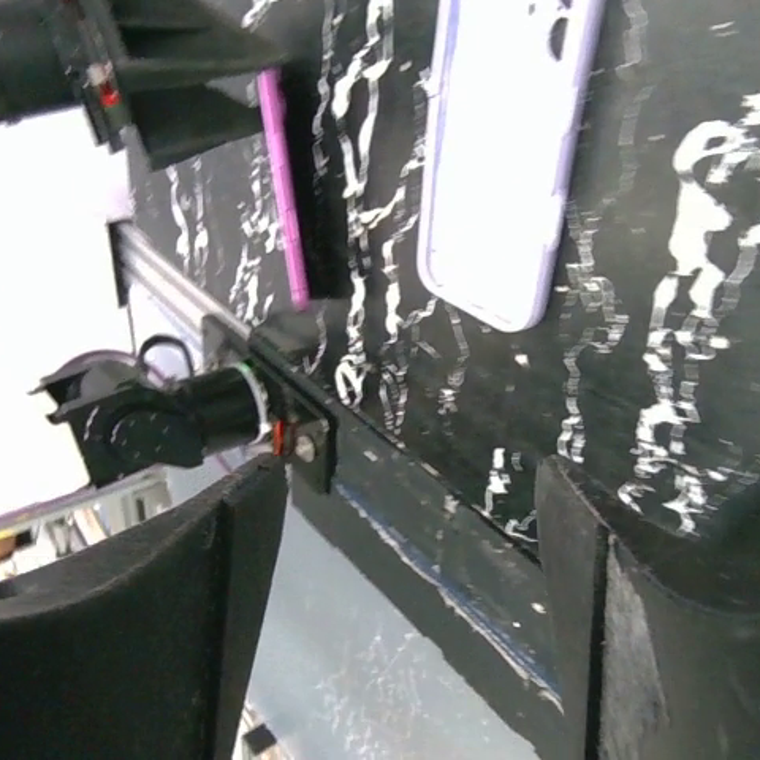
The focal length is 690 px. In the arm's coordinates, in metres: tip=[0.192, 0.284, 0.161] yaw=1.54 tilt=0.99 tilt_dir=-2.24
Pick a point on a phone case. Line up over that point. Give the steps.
Phone case: pixel (513, 48)
Spot straight below the gripper: (741, 343)
Gap right in the image ≈ -0.107 m
Gap up in the image ≈ 0.100 m
Image right, in the arm's axes = (cos(yaw), sin(yaw)) = (cos(1.54), sin(1.54)) = (0.031, 1.000)
Image up, in the arm's axes = (-sin(yaw), cos(yaw)) = (-1.000, 0.031)
Move = gap right × image right + gap up × image up = -0.107 × (0.031, 1.000) + 0.100 × (-1.000, 0.031) = (-0.103, -0.104) m
Target = tip + move = (0.192, 0.284) + (-0.103, -0.104) = (0.089, 0.180) m
Length of the move = √((-0.103)² + (-0.104)²) = 0.146 m
Lined up to begin with (within 0.02 m)? 0.146 ≥ 0.02, so no
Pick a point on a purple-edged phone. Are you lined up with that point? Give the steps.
Purple-edged phone: pixel (271, 95)
Spot straight below the gripper: (741, 343)
Gap right in the image ≈ -0.268 m
Gap up in the image ≈ 0.088 m
Image right, in the arm's axes = (cos(yaw), sin(yaw)) = (cos(1.54), sin(1.54)) = (0.031, 1.000)
Image up, in the arm's axes = (-sin(yaw), cos(yaw)) = (-1.000, 0.031)
Move = gap right × image right + gap up × image up = -0.268 × (0.031, 1.000) + 0.088 × (-1.000, 0.031) = (-0.096, -0.265) m
Target = tip + move = (0.192, 0.284) + (-0.096, -0.265) = (0.096, 0.019) m
Length of the move = √((-0.096)² + (-0.265)²) = 0.282 m
Lined up (within 0.02 m)? 0.282 ≥ 0.02, so no
